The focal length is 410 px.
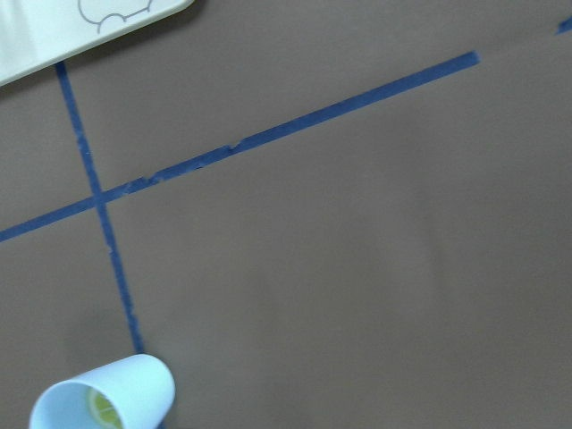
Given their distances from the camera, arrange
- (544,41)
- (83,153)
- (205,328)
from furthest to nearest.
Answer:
1. (83,153)
2. (205,328)
3. (544,41)

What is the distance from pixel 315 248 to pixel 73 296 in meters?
0.22

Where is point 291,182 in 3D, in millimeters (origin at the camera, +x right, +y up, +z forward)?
(4, 24, 326)

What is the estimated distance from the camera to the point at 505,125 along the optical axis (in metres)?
0.29

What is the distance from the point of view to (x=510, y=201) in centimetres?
29.2

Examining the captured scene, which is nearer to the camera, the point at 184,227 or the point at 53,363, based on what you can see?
the point at 184,227

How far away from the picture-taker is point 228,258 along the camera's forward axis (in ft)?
1.11

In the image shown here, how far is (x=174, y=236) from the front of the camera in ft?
1.14

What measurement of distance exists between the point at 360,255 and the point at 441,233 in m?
0.06

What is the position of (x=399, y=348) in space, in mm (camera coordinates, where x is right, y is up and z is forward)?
(85, -101, 310)

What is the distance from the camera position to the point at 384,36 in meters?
0.31

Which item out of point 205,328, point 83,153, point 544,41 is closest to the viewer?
point 544,41

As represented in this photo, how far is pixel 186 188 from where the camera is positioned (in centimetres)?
34.6

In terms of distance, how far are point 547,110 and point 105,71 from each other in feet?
1.15

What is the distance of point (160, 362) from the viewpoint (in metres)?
0.35

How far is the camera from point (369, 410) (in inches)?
12.43

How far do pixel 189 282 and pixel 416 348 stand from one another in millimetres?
188

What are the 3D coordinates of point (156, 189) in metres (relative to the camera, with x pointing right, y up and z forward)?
(-0.111, 0.020, 0.351)

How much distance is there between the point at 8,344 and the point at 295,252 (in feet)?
0.95

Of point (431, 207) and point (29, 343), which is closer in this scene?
point (431, 207)

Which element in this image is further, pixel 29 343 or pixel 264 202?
pixel 29 343

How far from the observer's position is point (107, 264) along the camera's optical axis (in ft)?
1.19

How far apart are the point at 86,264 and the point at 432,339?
0.30m
